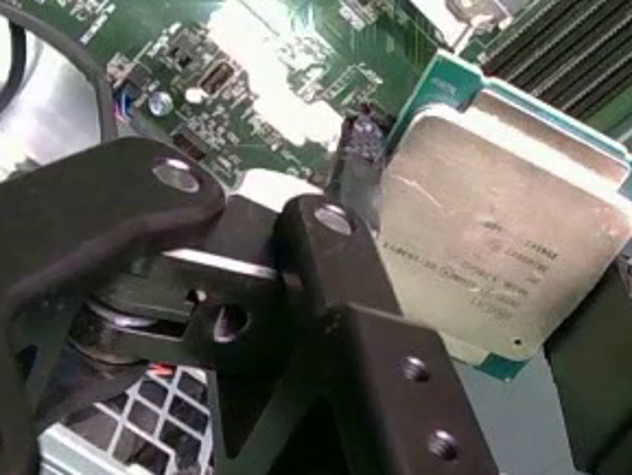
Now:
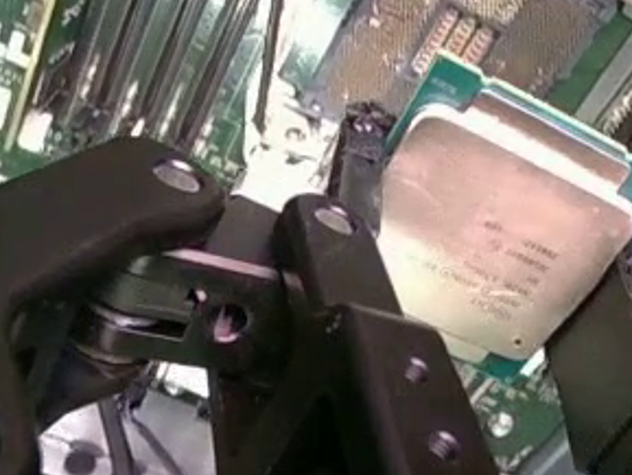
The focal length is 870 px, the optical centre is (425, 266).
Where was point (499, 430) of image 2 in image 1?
hidden
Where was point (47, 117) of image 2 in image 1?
out of view
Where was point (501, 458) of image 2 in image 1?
hidden
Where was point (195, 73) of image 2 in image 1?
out of view
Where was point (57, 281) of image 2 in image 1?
on the gripper
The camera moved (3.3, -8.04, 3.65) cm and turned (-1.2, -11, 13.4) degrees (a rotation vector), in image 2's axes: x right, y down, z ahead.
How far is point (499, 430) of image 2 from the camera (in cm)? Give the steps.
Same point in image 1: hidden, so can't triangulate
Depth by eye ≈ 27.3 cm
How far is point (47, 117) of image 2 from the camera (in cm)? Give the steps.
Same point in image 1: out of view, so can't triangulate
Depth by eye ≈ 19.6 cm
